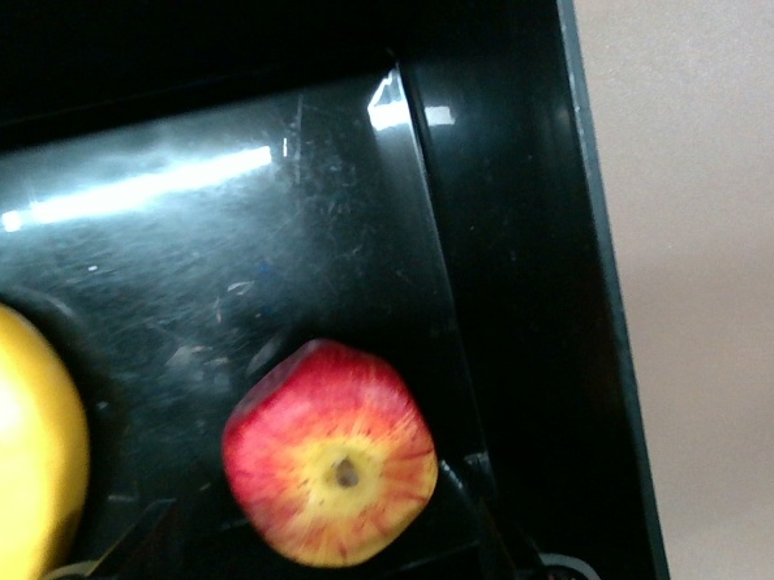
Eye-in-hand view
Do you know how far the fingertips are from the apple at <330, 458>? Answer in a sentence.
Measured from the fingertips, the apple at <330, 458> is 0.026 meters away.

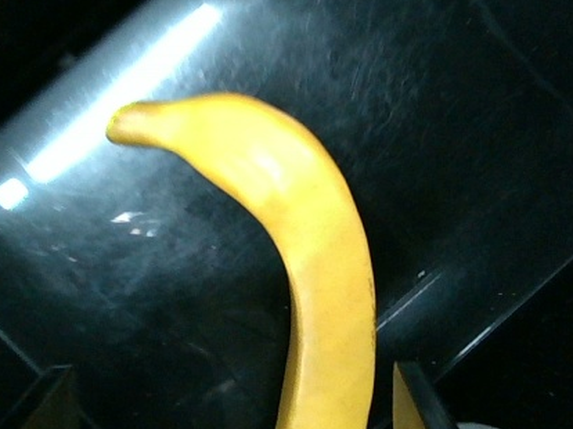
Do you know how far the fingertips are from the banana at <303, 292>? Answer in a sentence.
Measured from the fingertips, the banana at <303, 292> is 0.043 meters away.

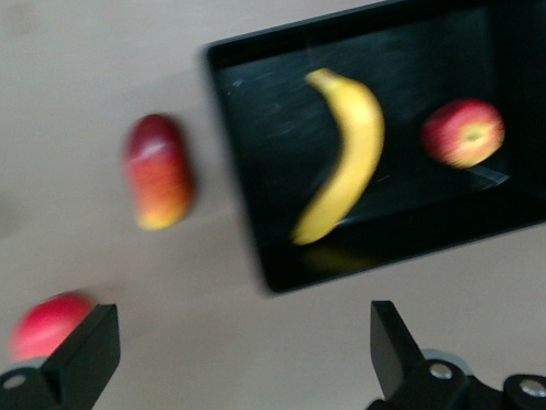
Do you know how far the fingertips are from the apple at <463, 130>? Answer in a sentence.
Measured from the fingertips, the apple at <463, 130> is 0.343 meters away.

